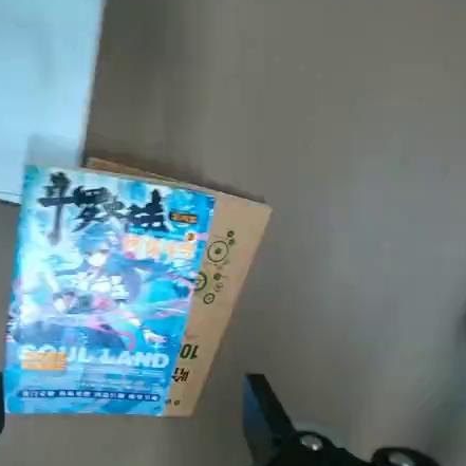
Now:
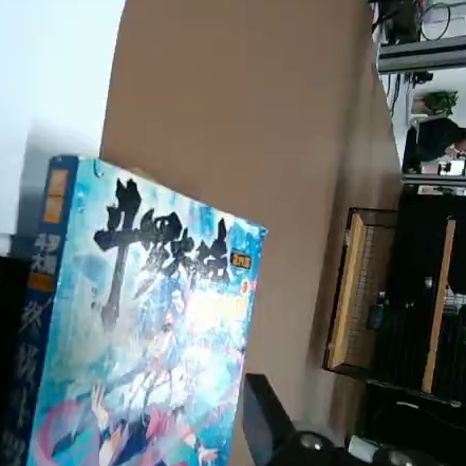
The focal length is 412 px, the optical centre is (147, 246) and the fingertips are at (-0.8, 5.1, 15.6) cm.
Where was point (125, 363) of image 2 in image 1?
[69, 264]
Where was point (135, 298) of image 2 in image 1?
[73, 232]
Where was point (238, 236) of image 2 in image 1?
[178, 200]
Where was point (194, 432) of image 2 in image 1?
[138, 319]
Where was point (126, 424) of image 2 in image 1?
[74, 295]
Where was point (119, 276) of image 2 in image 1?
[60, 220]
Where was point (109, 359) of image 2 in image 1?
[57, 259]
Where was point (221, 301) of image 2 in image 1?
[160, 243]
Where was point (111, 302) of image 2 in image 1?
[55, 232]
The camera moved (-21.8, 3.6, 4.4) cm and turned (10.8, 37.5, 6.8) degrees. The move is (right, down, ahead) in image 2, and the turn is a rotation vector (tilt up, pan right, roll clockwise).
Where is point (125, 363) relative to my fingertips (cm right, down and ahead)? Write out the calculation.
Same point in image 1: (69, 264)
Lens distortion: small
With the camera's turn undone = (69, 264) rotated by (-10.8, -37.5, -6.8) degrees = (-315, 412)
Disparity in x = -315 - 125 = -440 px
Pixels from centre = -315 - 147 = -462 px
Depth = (focal length · move right - pixels from centre · move ahead) / disparity = (412 · (-21.8) - (-462) · 4.4) / (-440) = (-8981.6 - (-2032.8)) / (-440) = -6948.8 / (-440) = 15.8 cm
Right of the camera = (x - centre x) · depth / focal length = (125 - 147) · 15.8 / 412 = -0.8 cm
Down from the camera = (y - centre y) · depth / focal length = (363 - 246) · 15.8 / 412 = 4.5 cm
From the fingertips = (right, down, depth) - fingertips = (-0.8, 4.5, 15.8) - (-0.8, 5.1, 15.6) = (0.0, -0.6, 0.2) cm
If I closed now, would that point be between the fingertips? yes
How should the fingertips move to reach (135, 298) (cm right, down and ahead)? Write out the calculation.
Same point in image 1: (73, 232)
Lens distortion: small
With the camera's turn undone = (73, 232) rotated by (-10.8, -37.5, -6.8) degrees = (-307, 361)
Disparity in x = -307 - 135 = -442 px
Pixels from centre = -307 - 147 = -454 px
Depth = (focal length · move right - pixels from centre · move ahead) / disparity = (412 · (-21.8) - (-454) · 4.4) / (-442) = (-8981.6 - (-1997.6)) / (-442) = -6984 / (-442) = 15.8 cm
Right of the camera = (x - centre x) · depth / focal length = (135 - 147) · 15.8 / 412 = -0.5 cm
Down from the camera = (y - centre y) · depth / focal length = (298 - 246) · 15.8 / 412 = 2.0 cm
From the fingertips = (right, down, depth) - fingertips = (-0.5, 2.0, 15.8) - (-0.8, 5.1, 15.6) = (0.3, -3.1, 0.2) cm
If I closed now, would that point be between the fingertips? no
